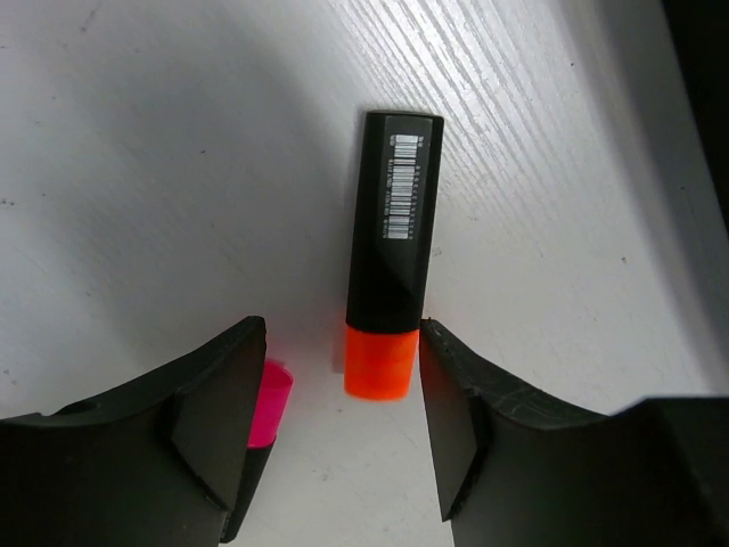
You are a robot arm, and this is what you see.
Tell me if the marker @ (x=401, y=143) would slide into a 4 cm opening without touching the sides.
yes
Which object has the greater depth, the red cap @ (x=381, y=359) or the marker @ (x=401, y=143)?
The red cap, I'd say.
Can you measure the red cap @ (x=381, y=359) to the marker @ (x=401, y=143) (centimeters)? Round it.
They're about 8 cm apart.
